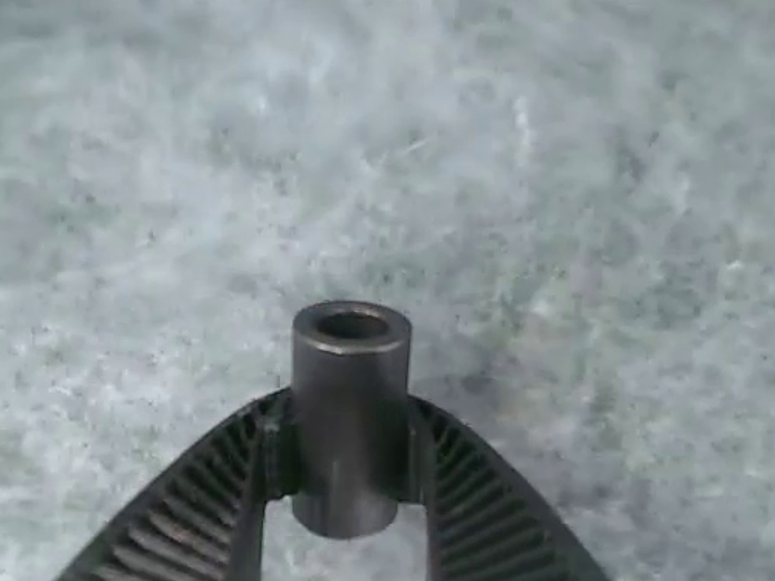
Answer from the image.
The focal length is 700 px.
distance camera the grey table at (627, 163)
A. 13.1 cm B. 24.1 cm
A.
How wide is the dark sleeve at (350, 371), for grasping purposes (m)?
0.019 m
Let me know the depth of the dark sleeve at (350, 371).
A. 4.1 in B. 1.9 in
A.
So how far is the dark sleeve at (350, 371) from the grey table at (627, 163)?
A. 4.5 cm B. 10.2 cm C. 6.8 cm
C.
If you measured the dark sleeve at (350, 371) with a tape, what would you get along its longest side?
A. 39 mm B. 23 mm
A.
